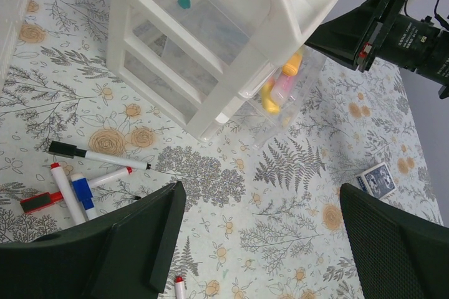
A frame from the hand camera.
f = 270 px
gripper tip distance to the red marker at pixel (179, 281) ... 23.0 cm.
the yellow highlighter at pixel (293, 68) distance (gripper tips) ... 25.4 cm.
